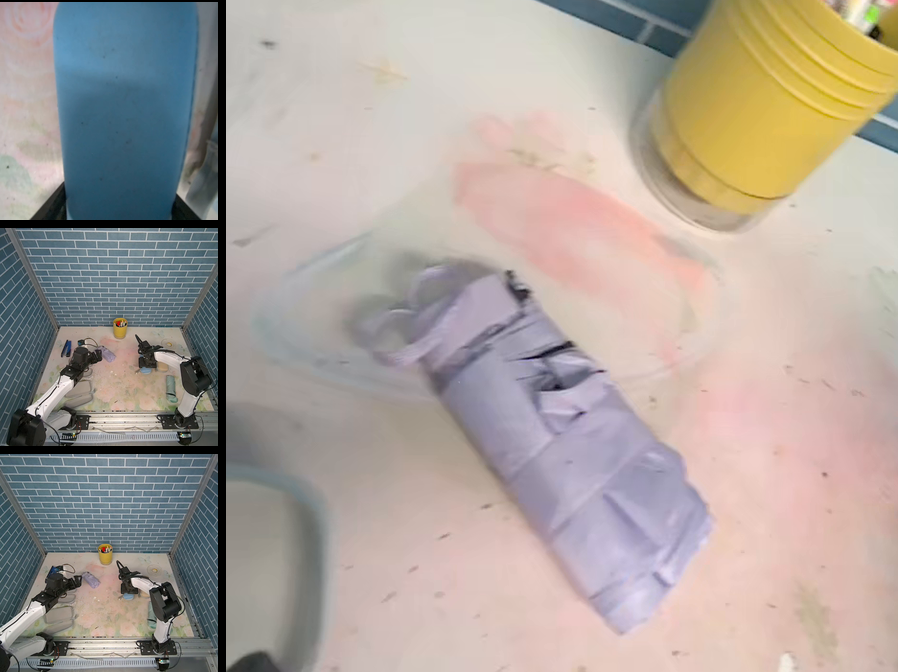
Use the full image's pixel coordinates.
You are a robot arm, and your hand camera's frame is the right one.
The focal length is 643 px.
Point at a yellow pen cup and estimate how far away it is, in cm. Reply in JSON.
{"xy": [783, 73], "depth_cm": 33.5}
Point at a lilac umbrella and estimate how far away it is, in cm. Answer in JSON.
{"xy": [554, 463], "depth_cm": 27.2}
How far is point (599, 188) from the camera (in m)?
0.408
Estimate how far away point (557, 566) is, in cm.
28.7
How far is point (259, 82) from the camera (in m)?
0.338
